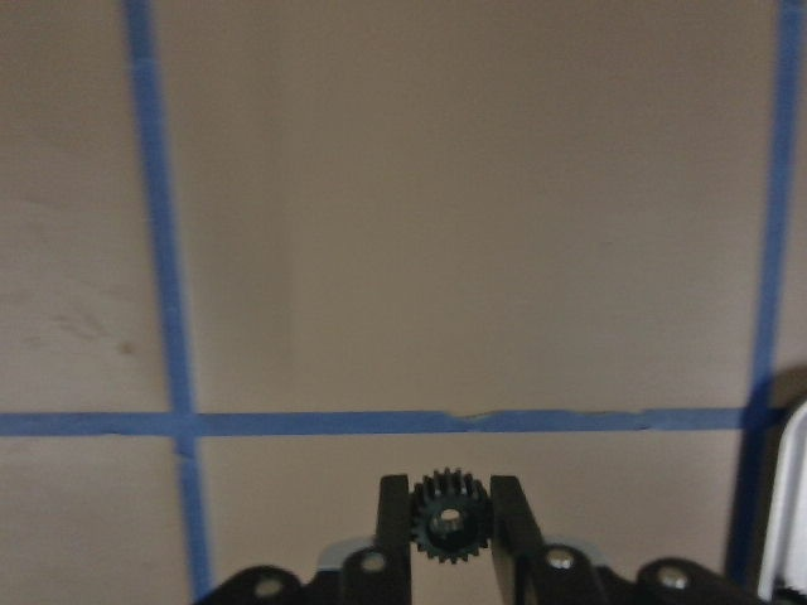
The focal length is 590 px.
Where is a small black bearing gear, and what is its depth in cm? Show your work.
Location: (449, 503)
Opposite edges: (411, 515), (489, 515)
Size in pixels = 489 - 411 = 78 px
True size ≈ 1.8 cm
Depth = focal length × true size / size in pixels = 590 × 1.8 / 78 = 13.6 cm
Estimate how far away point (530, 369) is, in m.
0.24
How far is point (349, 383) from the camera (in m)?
0.24
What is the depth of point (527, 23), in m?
0.21
